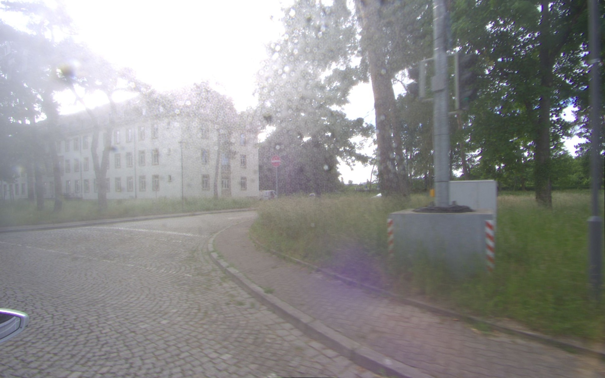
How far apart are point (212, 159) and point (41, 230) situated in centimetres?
3196

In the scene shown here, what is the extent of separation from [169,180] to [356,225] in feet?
135

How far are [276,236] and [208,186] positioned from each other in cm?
3869

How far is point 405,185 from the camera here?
15588mm

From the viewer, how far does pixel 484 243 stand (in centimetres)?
414

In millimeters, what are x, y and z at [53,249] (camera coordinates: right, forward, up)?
(-7179, 8885, -1522)

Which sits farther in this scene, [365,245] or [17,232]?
[17,232]

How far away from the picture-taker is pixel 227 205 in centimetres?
2994

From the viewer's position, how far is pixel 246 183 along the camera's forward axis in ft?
171

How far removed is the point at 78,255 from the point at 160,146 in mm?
38243

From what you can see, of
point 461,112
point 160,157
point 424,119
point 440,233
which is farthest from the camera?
point 160,157

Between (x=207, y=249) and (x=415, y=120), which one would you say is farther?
(x=207, y=249)

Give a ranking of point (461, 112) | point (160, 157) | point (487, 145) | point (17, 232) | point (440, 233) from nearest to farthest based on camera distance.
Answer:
point (440, 233)
point (461, 112)
point (17, 232)
point (487, 145)
point (160, 157)

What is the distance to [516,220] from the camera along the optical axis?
7.29m

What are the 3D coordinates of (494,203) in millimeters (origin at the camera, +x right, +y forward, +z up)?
(3977, 6405, -177)

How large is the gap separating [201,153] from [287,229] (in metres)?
38.7

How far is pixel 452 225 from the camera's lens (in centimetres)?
434

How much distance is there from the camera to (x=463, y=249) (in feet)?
13.5

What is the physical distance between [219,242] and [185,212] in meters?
16.2

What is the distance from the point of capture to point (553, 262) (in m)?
4.61

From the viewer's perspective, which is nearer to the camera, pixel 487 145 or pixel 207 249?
pixel 207 249

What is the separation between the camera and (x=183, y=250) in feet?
29.9

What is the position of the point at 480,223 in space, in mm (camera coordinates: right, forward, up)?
(2396, 4185, -379)
